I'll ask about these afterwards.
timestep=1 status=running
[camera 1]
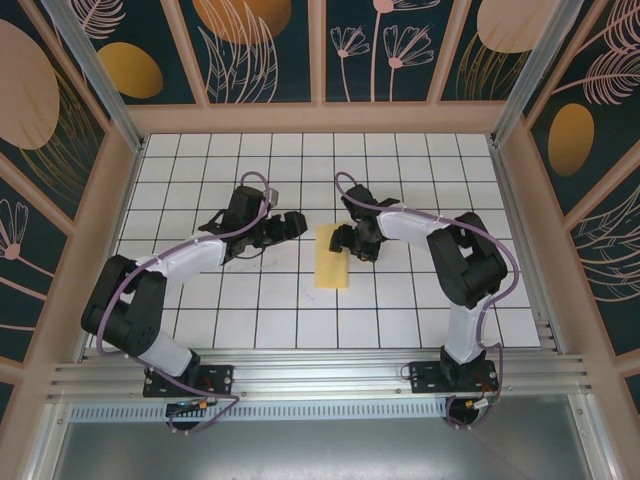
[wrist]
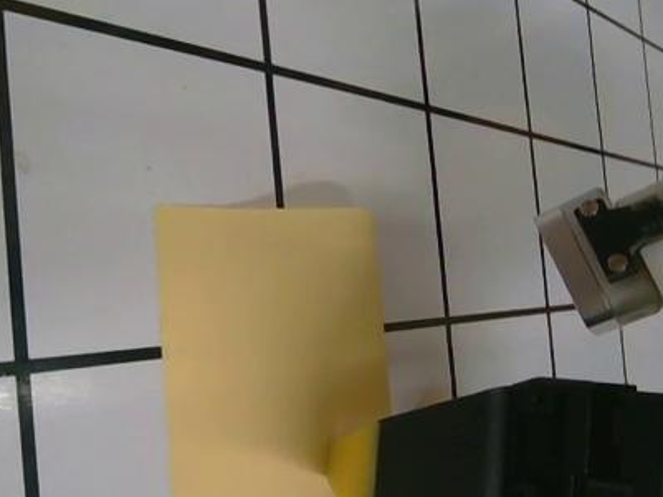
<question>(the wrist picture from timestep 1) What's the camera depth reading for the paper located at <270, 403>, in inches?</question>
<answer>8.8 inches</answer>
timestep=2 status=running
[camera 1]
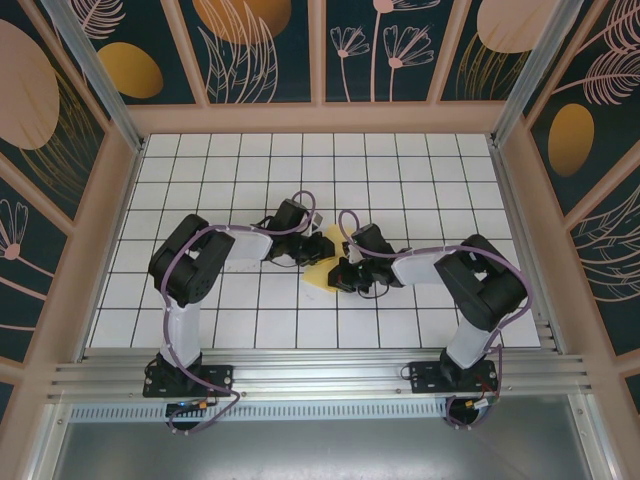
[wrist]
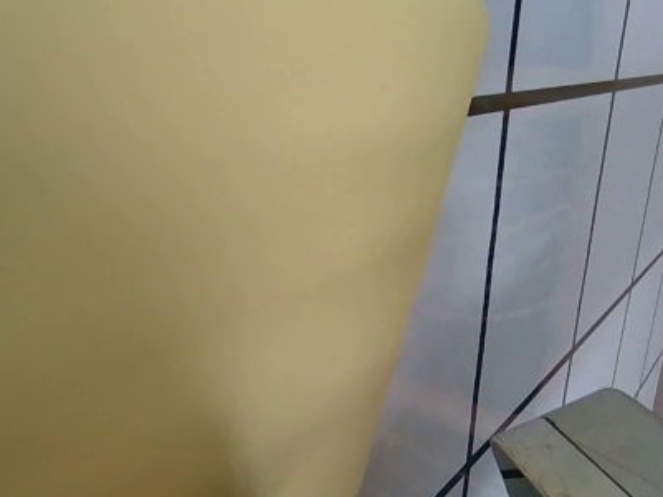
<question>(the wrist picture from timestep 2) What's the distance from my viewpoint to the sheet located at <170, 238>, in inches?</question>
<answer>3.1 inches</answer>
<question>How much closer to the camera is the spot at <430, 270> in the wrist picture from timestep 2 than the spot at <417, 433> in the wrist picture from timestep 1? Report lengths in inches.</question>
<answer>1.8 inches</answer>
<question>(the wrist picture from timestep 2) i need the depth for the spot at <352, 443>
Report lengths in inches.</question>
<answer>5.0 inches</answer>
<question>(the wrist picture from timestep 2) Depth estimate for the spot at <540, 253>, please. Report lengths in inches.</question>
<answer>8.1 inches</answer>
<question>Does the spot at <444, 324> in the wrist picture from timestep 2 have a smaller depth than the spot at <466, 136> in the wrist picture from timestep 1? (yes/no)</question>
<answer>yes</answer>
